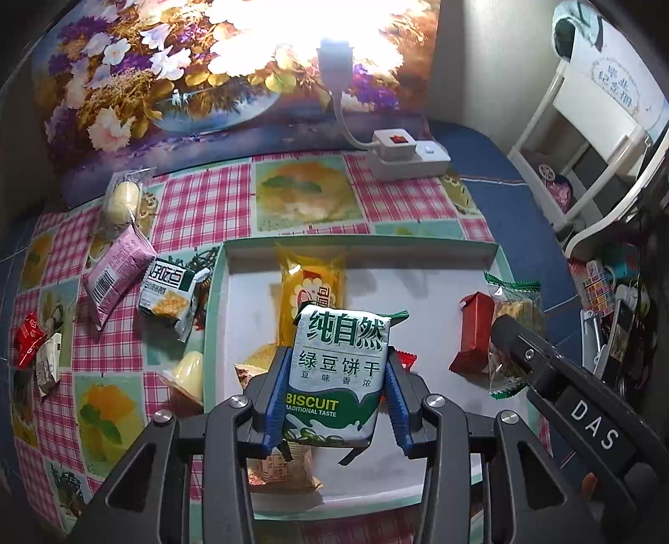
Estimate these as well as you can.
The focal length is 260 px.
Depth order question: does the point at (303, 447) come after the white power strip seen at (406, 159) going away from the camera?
No.
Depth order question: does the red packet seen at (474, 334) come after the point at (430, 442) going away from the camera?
Yes.
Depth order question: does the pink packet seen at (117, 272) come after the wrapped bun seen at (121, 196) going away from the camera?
No.
